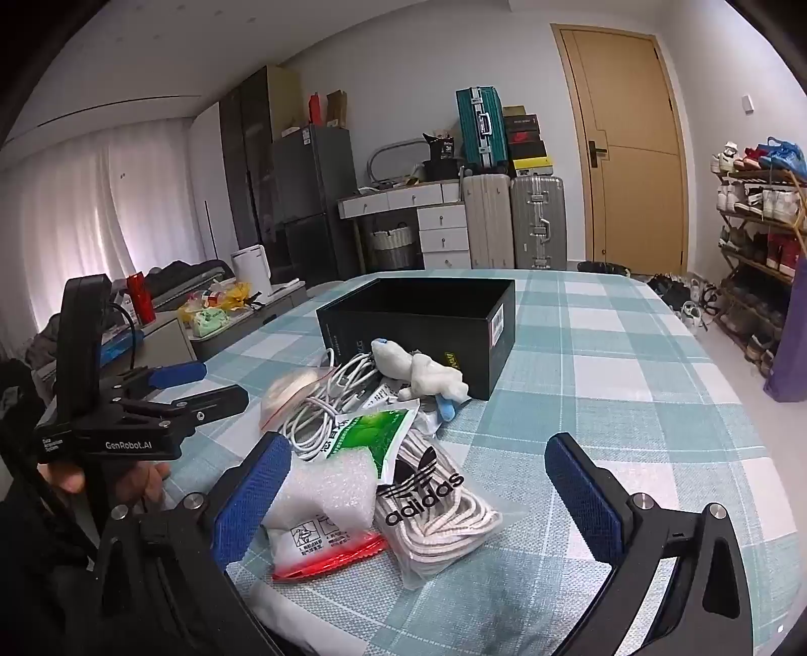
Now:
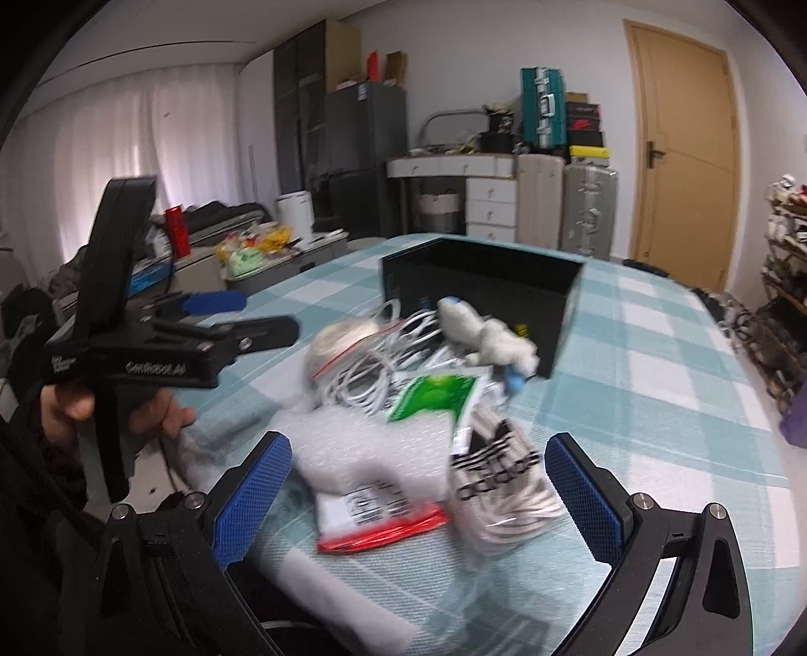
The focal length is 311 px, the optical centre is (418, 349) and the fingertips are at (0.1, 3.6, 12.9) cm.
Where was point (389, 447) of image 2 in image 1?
[315, 484]
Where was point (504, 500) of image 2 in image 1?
[431, 522]
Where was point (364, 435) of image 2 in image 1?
[296, 476]
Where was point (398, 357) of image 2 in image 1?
[338, 400]
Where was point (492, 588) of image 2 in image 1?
[433, 604]
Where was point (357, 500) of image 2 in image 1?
[300, 533]
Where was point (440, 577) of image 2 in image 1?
[384, 597]
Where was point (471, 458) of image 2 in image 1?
[401, 486]
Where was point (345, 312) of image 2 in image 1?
[296, 363]
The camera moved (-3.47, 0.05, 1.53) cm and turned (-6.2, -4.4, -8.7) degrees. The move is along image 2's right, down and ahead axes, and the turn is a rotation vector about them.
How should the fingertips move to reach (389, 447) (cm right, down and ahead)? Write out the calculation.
Match in image 1: (315, 484)
Lens distortion: too large to triangulate
Depth by eye ≈ 12.7 cm
Right of the camera = (x − centre x) × depth / focal length = (389 − 418) × 12.7 / 311 = -1.2 cm
Down from the camera = (y − centre y) × depth / focal length = (447 − 349) × 12.7 / 311 = 4.0 cm
From the fingertips = (right, down, depth) − fingertips = (-1.2, 4.0, 12.7) − (0.1, 3.6, 12.9) = (-1.3, 0.4, -0.2) cm
Would the fingertips close on that exact spot? yes
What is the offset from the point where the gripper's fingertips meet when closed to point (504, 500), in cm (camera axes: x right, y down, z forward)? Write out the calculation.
Match in image 1: (431, 522)
Lens distortion: too large to triangulate
Depth by eye ≈ 12.6 cm
Right of the camera ≈ 3.9 cm
Down from the camera ≈ 6.9 cm
From the fingertips = (right, down, depth) − fingertips = (3.9, 6.9, 12.6) − (0.1, 3.6, 12.9) = (3.8, 3.3, -0.3) cm
Would the fingertips close on that exact spot? no
